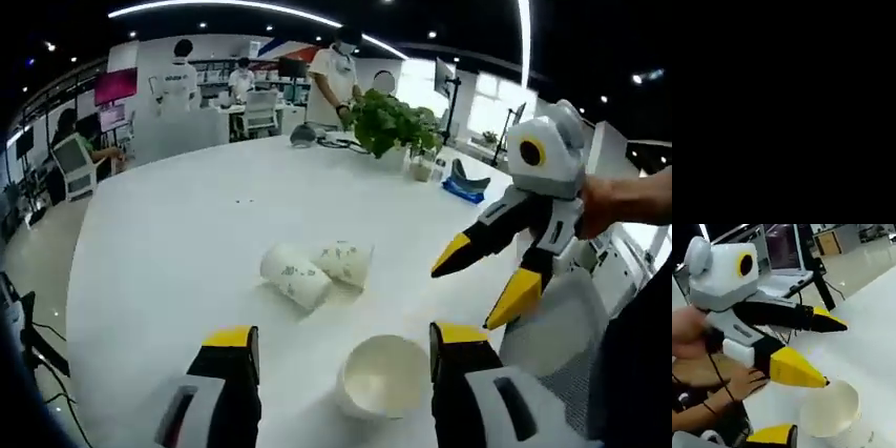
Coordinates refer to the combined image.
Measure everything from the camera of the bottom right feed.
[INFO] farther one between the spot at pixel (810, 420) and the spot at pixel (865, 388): spot at pixel (865, 388)
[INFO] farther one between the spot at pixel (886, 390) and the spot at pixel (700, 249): spot at pixel (886, 390)
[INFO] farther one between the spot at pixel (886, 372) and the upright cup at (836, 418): spot at pixel (886, 372)
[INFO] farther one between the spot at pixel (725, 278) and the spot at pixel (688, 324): spot at pixel (688, 324)
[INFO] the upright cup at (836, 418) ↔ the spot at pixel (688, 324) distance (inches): 7.7
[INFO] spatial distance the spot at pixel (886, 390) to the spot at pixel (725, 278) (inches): 11.1
